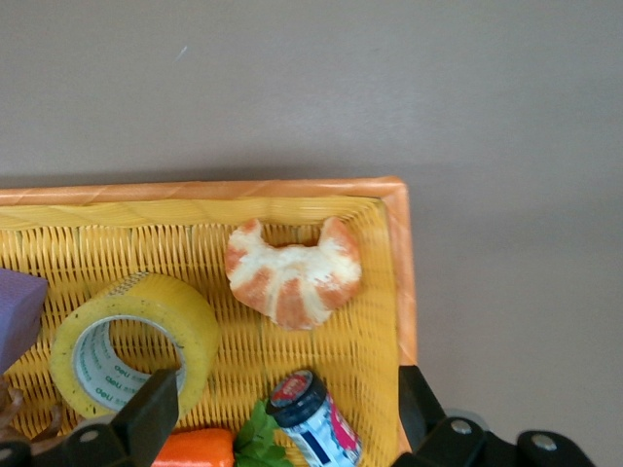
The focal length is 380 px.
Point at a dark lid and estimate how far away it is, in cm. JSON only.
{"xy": [297, 398], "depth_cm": 29.1}
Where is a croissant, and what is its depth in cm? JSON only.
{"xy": [295, 284], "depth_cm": 26.1}
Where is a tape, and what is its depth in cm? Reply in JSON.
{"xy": [93, 379], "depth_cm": 28.7}
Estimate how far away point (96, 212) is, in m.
0.247
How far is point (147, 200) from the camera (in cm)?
23.0
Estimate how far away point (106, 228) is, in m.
0.297
